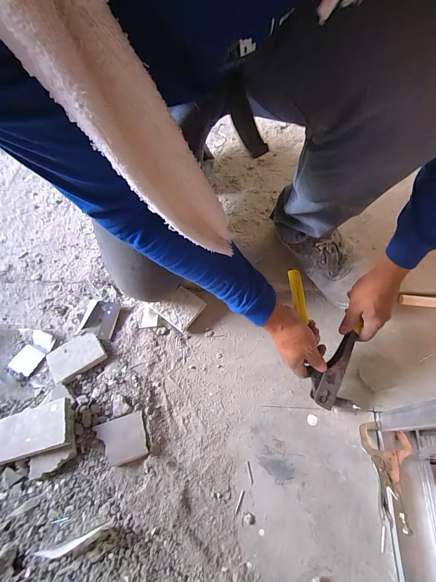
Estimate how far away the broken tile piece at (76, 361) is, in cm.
57.2
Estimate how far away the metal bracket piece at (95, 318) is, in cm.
60.3
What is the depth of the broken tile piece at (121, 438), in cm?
49.3
